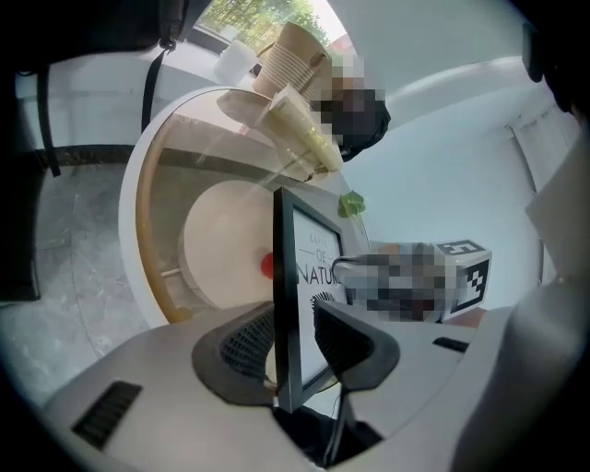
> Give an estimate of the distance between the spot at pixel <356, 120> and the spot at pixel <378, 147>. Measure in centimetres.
47.8 cm
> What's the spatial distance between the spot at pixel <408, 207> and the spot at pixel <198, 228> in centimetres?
167.3 cm
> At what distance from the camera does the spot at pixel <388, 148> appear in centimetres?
80.5 cm
